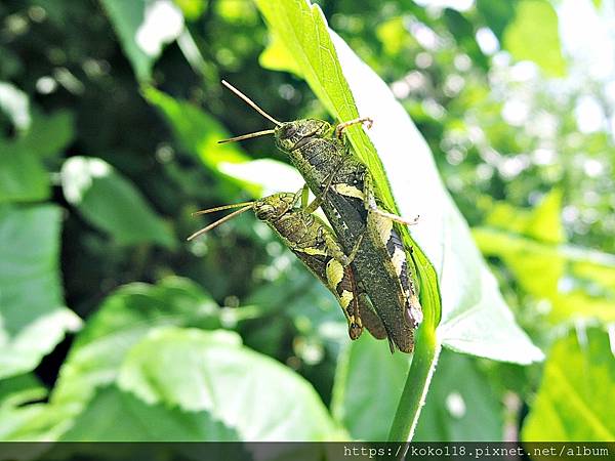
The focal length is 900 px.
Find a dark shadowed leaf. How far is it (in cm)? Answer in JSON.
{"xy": [112, 203], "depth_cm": 36.8}
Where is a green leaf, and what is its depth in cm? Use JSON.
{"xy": [210, 393], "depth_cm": 25.8}
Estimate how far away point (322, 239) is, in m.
0.231
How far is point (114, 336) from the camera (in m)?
0.311
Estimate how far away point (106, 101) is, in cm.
42.6
